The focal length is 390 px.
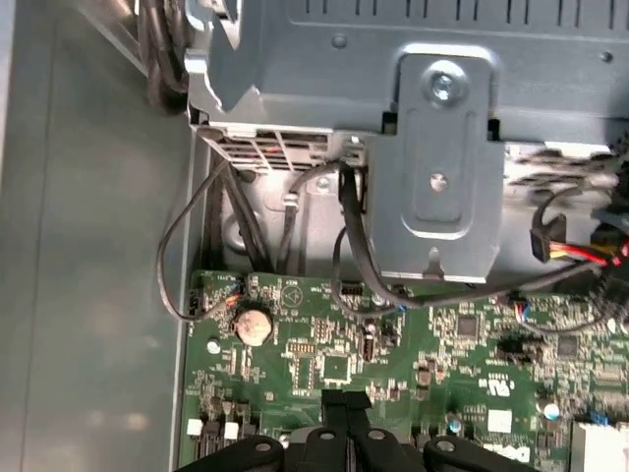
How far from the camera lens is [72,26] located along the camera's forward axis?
0.119 meters

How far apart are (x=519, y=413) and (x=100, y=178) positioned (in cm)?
24.4

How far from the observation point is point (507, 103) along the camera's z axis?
0.144m

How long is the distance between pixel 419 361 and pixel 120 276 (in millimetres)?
164

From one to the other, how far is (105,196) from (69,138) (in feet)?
0.088

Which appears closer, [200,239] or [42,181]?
[42,181]

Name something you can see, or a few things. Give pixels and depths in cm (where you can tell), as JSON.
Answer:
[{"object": "round silver battery", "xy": [253, 323], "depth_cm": 22.1}, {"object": "dull grey metal bracket", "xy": [442, 177], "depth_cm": 14.4}, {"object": "black cables", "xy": [161, 261]}]

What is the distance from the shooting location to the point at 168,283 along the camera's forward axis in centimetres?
20.3

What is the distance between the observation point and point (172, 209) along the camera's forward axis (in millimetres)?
201

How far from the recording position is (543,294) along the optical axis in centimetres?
22.5

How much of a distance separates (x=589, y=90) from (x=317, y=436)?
0.505 feet

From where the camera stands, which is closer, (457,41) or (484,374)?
(457,41)

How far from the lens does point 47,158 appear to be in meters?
0.112

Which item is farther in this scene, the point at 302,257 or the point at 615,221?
the point at 302,257

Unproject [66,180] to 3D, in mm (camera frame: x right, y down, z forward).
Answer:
(-78, -19, 121)

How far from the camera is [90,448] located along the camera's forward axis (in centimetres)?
14.2

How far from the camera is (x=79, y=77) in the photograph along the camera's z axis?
123 millimetres

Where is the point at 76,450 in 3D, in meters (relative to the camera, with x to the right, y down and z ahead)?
(-0.083, 0.073, 0.133)
